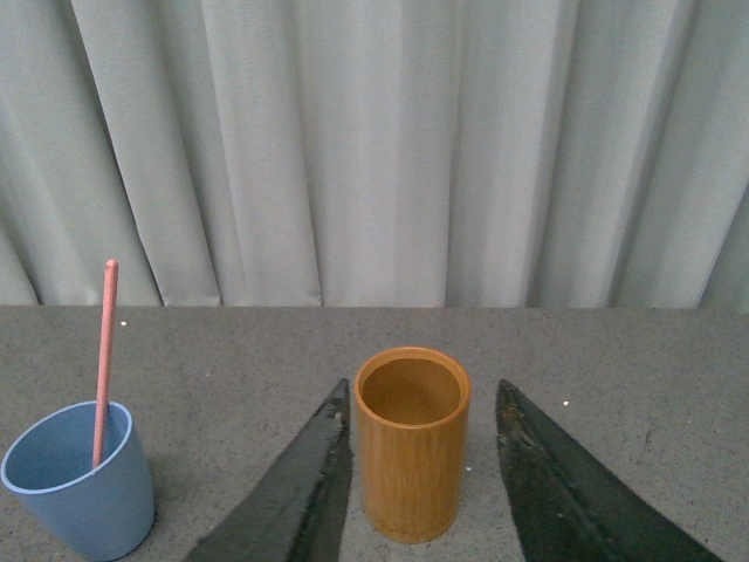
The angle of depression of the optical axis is 30 deg.
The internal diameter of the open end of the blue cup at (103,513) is 6.9 cm.
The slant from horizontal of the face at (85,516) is 84 deg.
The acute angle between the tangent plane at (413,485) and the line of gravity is 0 deg.
